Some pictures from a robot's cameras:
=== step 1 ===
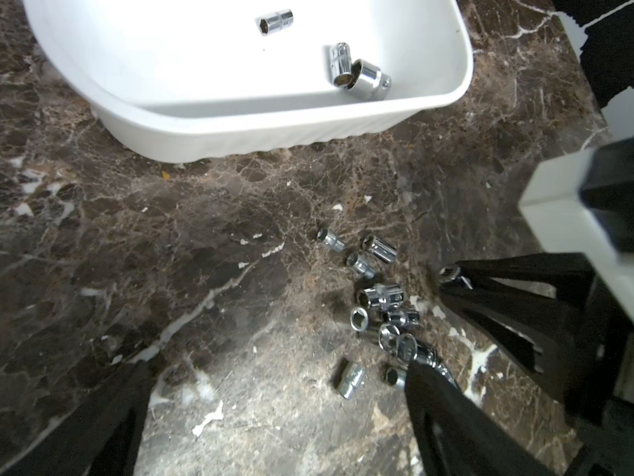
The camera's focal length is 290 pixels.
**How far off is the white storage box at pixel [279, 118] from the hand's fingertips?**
9.6 cm.

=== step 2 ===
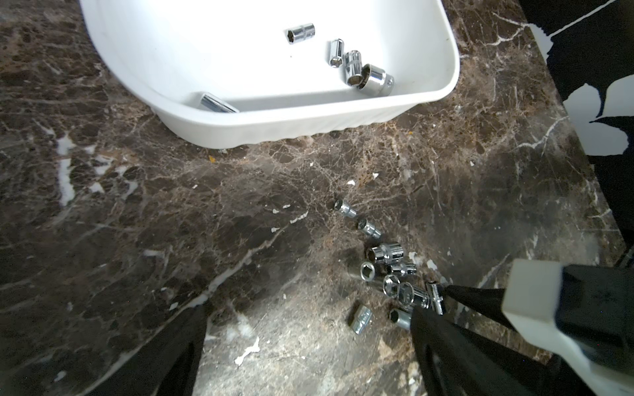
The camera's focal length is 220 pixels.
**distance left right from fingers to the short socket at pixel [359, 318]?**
Right 3.6 cm.

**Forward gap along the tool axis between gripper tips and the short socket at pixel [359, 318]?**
4.8 cm.

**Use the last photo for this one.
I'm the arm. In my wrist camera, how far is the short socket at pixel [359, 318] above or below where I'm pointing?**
Down 6.9 cm.

